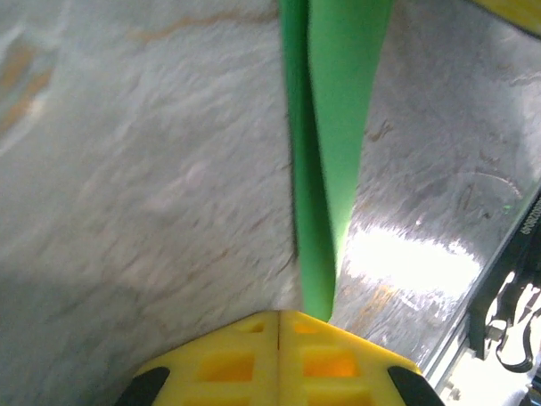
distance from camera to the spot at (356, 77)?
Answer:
roughly 3.5 in
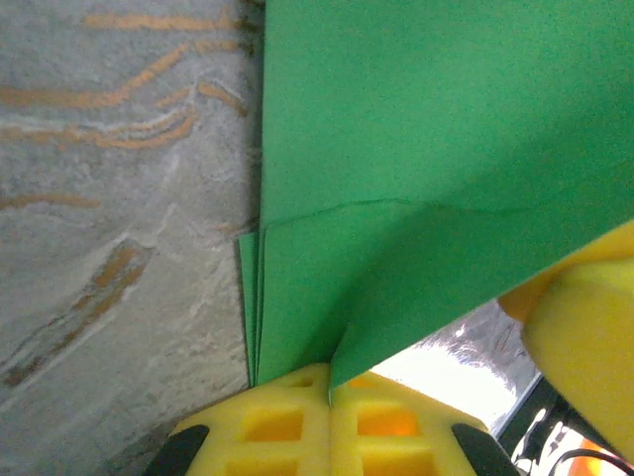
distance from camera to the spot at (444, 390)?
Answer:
roughly 6.0 in
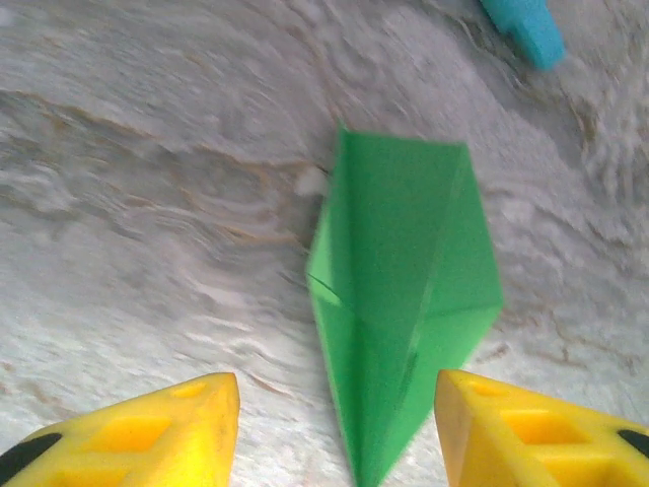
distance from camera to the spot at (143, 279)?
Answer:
roughly 8.0 in
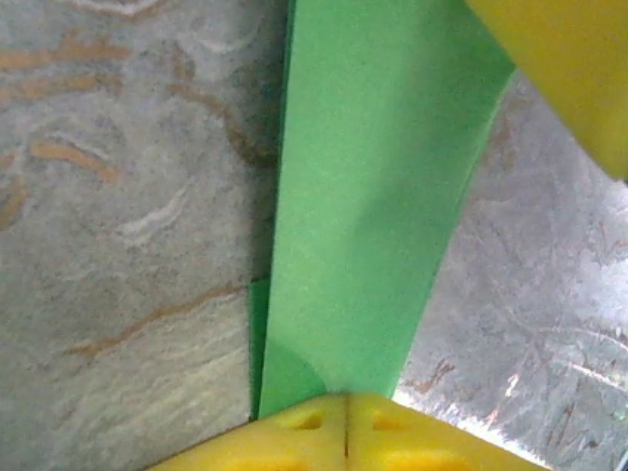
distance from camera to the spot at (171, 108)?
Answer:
roughly 2.4 in
